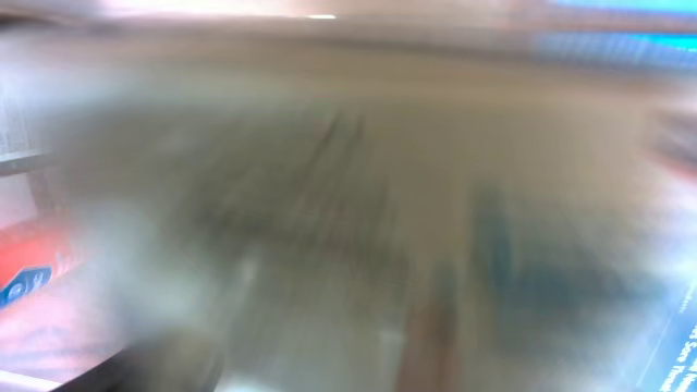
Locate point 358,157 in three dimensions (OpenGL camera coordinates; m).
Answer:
(0.005, 0.015, -0.141)

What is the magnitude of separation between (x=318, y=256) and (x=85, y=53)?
127 millimetres

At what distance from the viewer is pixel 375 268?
150mm

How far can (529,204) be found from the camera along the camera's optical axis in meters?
0.13

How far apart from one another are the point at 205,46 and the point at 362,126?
67mm

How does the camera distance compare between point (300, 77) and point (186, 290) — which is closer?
point (300, 77)

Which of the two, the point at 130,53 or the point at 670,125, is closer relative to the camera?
the point at 670,125

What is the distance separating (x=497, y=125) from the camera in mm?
127

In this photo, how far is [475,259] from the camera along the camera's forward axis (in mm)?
141

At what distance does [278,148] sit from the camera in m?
0.14

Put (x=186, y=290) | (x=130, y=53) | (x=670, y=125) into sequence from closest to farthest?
(x=670, y=125) < (x=130, y=53) < (x=186, y=290)

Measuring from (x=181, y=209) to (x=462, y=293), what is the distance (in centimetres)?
12.9

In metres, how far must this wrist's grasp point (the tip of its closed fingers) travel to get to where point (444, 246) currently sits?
0.06

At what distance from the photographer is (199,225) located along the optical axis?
0.529ft

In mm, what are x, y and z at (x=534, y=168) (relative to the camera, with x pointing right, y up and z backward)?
(69, 10, -129)

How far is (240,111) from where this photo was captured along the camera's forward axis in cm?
14.2

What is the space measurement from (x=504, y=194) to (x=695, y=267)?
0.236ft

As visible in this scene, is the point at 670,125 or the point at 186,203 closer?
the point at 670,125

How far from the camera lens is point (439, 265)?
0.473ft

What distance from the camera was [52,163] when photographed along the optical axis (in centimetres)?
16.1

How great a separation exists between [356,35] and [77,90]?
0.12m

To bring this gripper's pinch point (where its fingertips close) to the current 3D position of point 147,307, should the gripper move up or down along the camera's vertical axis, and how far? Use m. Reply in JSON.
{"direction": "down", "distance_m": 0.025}

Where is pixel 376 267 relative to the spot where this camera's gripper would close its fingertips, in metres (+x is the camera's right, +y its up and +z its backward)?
(0.013, 0.004, -0.055)

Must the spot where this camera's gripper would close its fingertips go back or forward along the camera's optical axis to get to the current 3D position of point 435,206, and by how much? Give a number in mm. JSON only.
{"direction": "forward", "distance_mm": 45}

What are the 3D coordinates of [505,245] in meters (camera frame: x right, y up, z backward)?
(0.063, -0.020, -0.138)

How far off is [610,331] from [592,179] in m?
0.06

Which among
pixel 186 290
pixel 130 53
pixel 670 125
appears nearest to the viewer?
pixel 670 125
